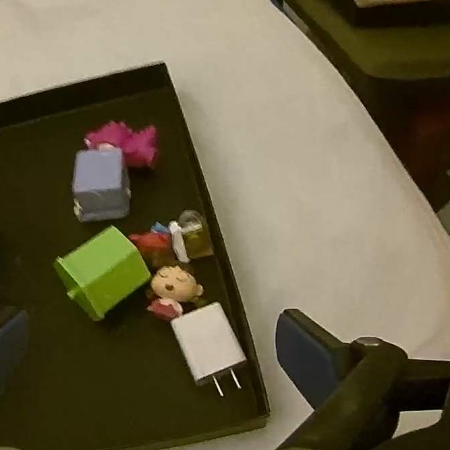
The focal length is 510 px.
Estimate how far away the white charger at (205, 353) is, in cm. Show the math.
Physical size ≈ 3.5 cm
Edges: (186, 362), (237, 340)
Size in pixels = sqrt((237 - 186)^2 + (362 - 340)^2) = 56 px
Depth = focal length * physical size / size in pixels = 510 * 3.5 / 56 = 31.9 cm
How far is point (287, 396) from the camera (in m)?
0.28
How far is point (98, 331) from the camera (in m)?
0.33
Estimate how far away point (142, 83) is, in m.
0.48
